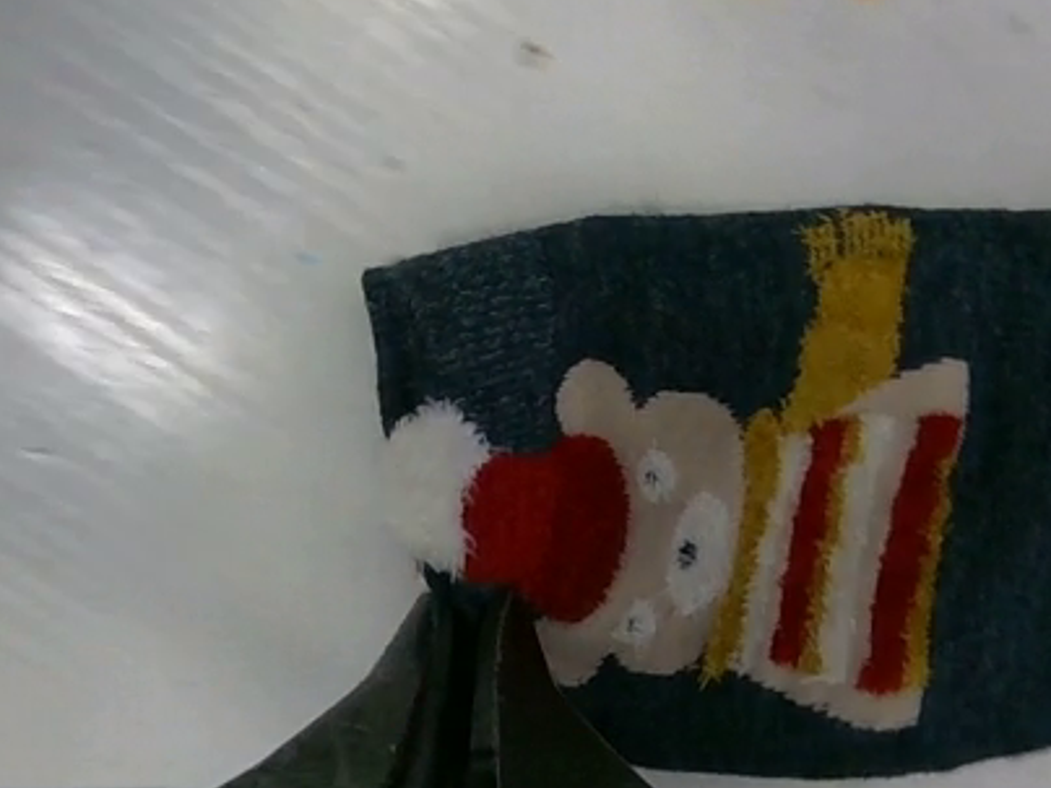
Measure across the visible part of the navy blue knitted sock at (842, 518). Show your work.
Physical size ≈ 8.3 cm
Edges: (842, 211), (842, 773)
Size in the image = 773 - 211 = 562 px
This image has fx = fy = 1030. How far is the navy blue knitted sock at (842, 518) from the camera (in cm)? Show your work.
Depth = focal length * physical size / size in the image = 1030 * 8.3 / 562 = 15.2 cm
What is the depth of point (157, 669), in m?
0.157
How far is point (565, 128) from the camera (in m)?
0.136
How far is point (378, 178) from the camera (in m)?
0.137
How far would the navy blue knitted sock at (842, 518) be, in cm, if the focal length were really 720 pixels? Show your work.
Depth = focal length * physical size / size in the image = 720 * 8.3 / 562 = 10.6 cm
